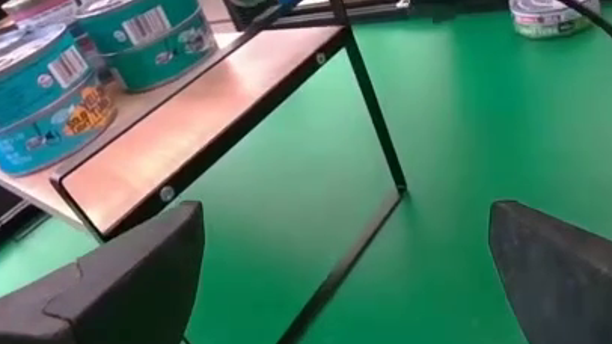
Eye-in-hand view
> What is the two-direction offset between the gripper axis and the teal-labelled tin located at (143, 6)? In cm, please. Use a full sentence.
Aligning the claw with the teal-labelled tin located at (143, 6) in gripper coordinates takes 11.8 cm left and 2.5 cm up.
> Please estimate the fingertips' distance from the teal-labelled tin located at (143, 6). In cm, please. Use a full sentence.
From the end effector fingertips to the teal-labelled tin located at (143, 6) it is 26.8 cm.
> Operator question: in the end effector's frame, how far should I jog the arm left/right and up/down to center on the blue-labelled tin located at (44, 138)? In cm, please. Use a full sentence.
To line the gripper up with the blue-labelled tin located at (44, 138) in its own frame, it should move 16.8 cm left and 4.7 cm down.
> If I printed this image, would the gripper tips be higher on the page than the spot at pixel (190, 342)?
Yes.
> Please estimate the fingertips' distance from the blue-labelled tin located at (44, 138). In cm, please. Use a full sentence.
From the end effector fingertips to the blue-labelled tin located at (44, 138) it is 25.0 cm.
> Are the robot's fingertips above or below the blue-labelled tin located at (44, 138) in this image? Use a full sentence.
The robot's fingertips appear below the blue-labelled tin located at (44, 138) in the image.
